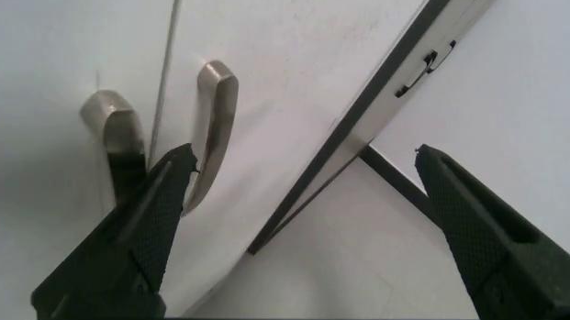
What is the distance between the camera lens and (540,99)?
2.559 feet

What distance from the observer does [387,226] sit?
103.5 cm

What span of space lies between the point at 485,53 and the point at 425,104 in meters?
0.20

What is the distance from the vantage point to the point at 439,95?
2.976ft

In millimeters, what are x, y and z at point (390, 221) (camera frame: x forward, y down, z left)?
(1054, 218, -372)

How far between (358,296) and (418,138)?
54.7cm

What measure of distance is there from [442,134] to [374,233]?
386mm

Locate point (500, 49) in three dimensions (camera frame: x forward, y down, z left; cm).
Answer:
(77.4, -28.8, -55.9)

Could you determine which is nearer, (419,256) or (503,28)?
(503,28)

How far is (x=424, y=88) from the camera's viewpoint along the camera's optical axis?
0.92m

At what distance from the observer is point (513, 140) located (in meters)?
0.86

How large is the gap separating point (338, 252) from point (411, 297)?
0.27m

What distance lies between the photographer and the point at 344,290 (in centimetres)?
81.5

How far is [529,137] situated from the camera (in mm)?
831

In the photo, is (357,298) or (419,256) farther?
(419,256)

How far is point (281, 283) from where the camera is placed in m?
0.74

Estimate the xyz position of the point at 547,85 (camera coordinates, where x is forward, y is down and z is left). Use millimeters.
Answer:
(760, -189, -668)

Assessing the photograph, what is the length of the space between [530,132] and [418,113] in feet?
0.98

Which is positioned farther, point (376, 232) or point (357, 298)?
point (376, 232)

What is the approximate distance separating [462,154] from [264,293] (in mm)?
741

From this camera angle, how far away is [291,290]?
0.74 meters
